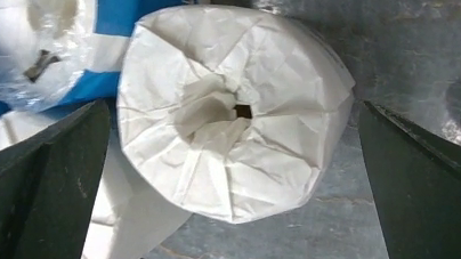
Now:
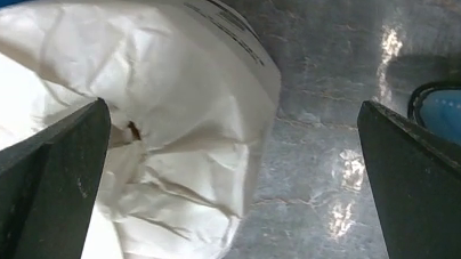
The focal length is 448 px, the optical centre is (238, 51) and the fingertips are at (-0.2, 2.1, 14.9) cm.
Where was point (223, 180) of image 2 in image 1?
[309, 140]
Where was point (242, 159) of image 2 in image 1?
[324, 124]
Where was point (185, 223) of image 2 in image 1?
[278, 169]
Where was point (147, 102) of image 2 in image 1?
[258, 79]
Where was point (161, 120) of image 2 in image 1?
[267, 92]
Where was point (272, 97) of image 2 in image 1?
[348, 91]
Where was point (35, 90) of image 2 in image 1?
[181, 66]
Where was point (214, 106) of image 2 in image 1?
[307, 84]
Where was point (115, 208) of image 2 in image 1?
[227, 156]
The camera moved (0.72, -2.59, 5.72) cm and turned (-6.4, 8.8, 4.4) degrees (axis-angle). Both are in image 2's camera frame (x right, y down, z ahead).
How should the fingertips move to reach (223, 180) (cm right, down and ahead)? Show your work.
In image 1: (309, 140)
Lens distortion: small
With the camera's turn undone = (309, 140) rotated by (6.4, -8.8, -4.4) degrees = (244, 85)
Parallax in y = 85 - 180 = -95 px
Pixels from centre = 85 - 51 = 34 px
Depth = (focal length * move down - pixels from centre * move ahead) / parallax = (448 * (-2.59) - 34 * 5.72) / (-95) = (-1160.32 - 194.48) / (-95) = -1354.8 / (-95) = 14.3 cm
Right of the camera = (x - centre x) * depth / focal length = (223 - 238) * 14.3 / 448 = -0.5 cm
Down from the camera = (y - centre y) * depth / focal length = (180 - 51) * 14.3 / 448 = 4.1 cm
From the fingertips = (right, down, depth) - fingertips = (-0.5, 4.1, 14.3) - (-0.2, 2.1, 14.9) = (-0.3, 2.0, -0.6) cm
Would the fingertips close on that exact spot? yes
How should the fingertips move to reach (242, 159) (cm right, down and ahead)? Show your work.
In image 1: (324, 124)
Lens distortion: small
With the camera's turn undone = (324, 124) rotated by (6.4, -8.8, -4.4) degrees = (257, 68)
Parallax in y = 68 - 159 = -91 px
Pixels from centre = 68 - 51 = 17 px
Depth = (focal length * move down - pixels from centre * move ahead) / parallax = (448 * (-2.59) - 17 * 5.72) / (-91) = (-1160.32 - 97.24) / (-91) = -1257.56 / (-91) = 13.8 cm
Right of the camera = (x - centre x) * depth / focal length = (242 - 238) * 13.8 / 448 = 0.1 cm
Down from the camera = (y - centre y) * depth / focal length = (159 - 51) * 13.8 / 448 = 3.3 cm
From the fingertips = (right, down, depth) - fingertips = (0.1, 3.3, 13.8) - (-0.2, 2.1, 14.9) = (0.3, 1.2, -1.1) cm
Would the fingertips close on that exact spot? yes
